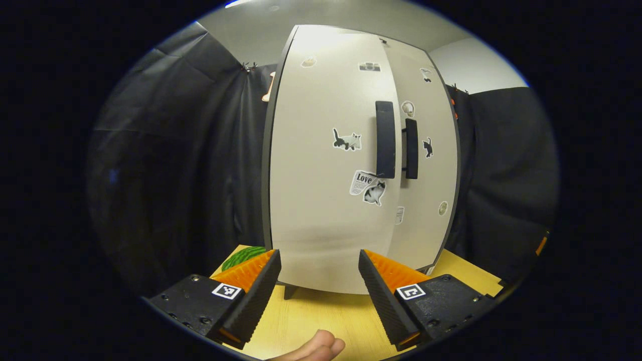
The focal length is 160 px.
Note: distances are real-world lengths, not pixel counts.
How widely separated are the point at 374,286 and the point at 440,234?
0.449 metres

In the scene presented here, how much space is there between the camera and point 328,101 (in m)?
0.264

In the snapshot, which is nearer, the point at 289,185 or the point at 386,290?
the point at 386,290

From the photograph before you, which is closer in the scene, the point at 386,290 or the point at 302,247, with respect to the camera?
the point at 386,290

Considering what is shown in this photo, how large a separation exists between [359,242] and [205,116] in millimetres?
848

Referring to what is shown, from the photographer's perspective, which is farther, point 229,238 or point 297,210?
point 229,238

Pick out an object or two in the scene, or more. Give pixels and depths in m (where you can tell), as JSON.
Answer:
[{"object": "yellow table", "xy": [325, 311]}, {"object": "shoe cabinet", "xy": [351, 165], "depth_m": 0.260}]

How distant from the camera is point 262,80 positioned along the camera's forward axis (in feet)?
2.831

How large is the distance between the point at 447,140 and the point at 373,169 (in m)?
0.313

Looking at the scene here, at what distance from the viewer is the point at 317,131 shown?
0.274m

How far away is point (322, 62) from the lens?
261 mm

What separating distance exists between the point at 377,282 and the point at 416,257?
413 mm

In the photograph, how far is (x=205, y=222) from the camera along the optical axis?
24.08 inches

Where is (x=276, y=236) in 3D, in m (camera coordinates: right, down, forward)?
(-0.093, 0.130, 0.303)

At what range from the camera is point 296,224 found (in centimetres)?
29.0

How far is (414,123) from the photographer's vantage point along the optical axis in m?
0.261

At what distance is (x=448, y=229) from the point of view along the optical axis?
0.372 m

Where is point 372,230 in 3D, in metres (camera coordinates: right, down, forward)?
(0.088, 0.095, 0.253)
